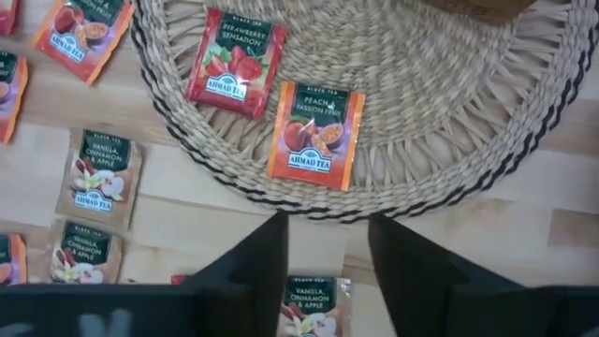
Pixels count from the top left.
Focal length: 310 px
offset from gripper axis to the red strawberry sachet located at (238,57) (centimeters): 6.0 left, 5.5 up
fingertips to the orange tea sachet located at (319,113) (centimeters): 14.1
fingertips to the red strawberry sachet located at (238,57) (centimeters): 17.6
